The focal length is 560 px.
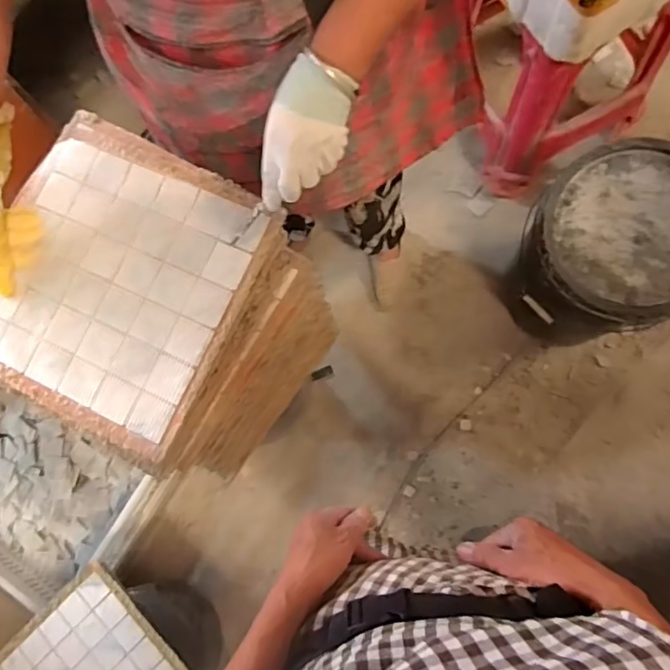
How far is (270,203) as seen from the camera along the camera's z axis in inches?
25.32

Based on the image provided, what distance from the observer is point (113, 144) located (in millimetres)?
744

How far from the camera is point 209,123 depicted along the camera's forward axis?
71.5cm

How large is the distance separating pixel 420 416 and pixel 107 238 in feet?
2.980

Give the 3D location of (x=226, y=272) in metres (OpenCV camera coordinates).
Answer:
(-0.134, -0.074, 0.687)

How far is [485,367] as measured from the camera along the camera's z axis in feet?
4.642

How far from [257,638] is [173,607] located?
903 millimetres

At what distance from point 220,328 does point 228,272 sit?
0.231 ft

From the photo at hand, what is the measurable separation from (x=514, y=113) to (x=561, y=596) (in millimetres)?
1117

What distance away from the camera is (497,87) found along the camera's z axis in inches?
62.05

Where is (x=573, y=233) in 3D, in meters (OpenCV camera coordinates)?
(0.431, -0.178, 1.085)

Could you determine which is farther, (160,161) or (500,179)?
(500,179)

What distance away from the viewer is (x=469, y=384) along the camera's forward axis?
1404 mm

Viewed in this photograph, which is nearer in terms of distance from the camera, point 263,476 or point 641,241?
point 641,241

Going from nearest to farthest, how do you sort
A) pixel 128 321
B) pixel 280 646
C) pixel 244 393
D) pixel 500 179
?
1. pixel 280 646
2. pixel 128 321
3. pixel 244 393
4. pixel 500 179

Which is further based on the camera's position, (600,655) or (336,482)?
(336,482)

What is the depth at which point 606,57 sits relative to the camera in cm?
160.8

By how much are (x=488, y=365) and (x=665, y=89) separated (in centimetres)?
83.0

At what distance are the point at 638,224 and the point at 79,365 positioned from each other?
982 mm

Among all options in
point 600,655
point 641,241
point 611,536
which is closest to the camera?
point 600,655

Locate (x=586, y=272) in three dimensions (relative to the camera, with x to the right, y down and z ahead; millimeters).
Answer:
(453, -106, 1076)

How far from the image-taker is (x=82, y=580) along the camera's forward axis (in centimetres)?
97.4

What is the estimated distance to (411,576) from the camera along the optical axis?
499 millimetres
